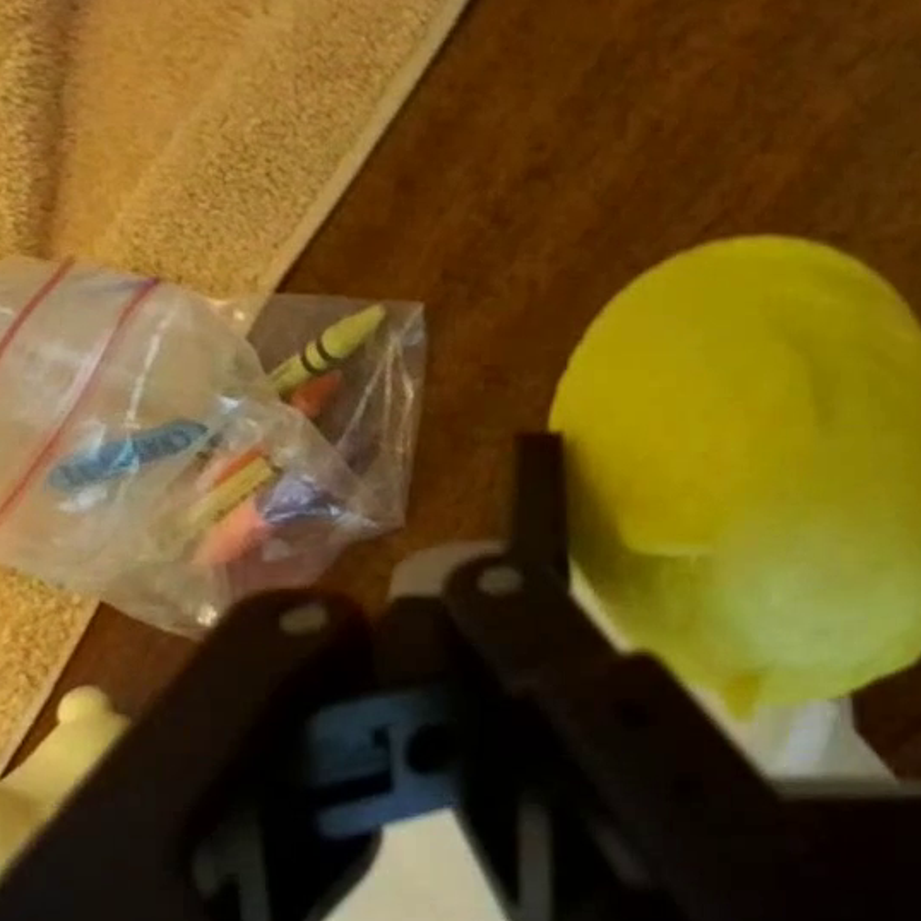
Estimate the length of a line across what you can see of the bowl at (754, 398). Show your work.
True size ≈ 5.7 cm
Edge pixels: (746, 238), (822, 699)
Apparent size = sqrt((822 - 746)^2 + (699 - 238)^2) = 467 px
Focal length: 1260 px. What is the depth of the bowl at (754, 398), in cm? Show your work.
Depth = focal length * true size / apparent size = 1260 * 5.7 / 467 = 15.4 cm
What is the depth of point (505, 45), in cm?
28.5
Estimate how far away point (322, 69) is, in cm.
31.2
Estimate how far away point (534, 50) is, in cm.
28.0
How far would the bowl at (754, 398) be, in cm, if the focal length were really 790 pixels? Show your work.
Depth = focal length * true size / apparent size = 790 * 5.7 / 467 = 9.6 cm
